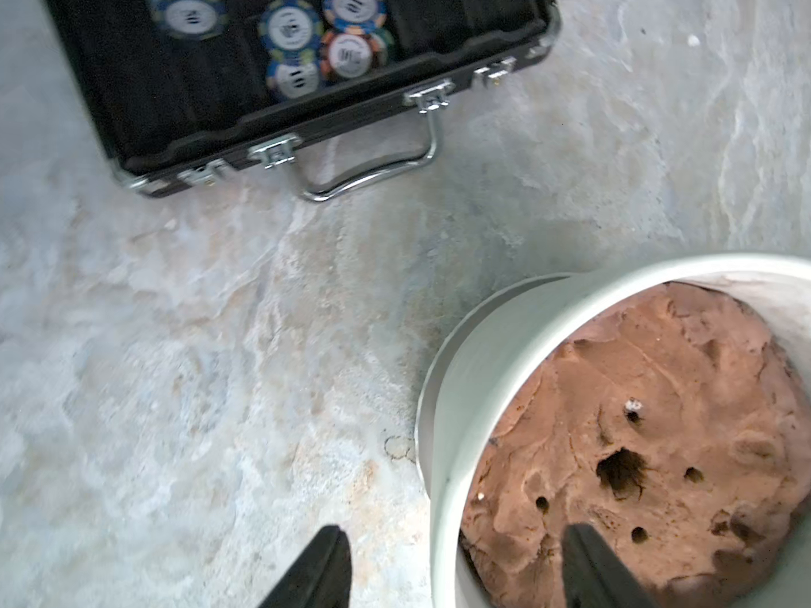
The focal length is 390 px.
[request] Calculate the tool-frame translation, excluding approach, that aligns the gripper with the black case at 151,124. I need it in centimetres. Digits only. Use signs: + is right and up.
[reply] [-20.0, 8.3]
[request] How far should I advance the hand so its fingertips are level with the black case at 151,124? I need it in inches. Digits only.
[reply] 8.6
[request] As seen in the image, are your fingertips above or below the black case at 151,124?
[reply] below
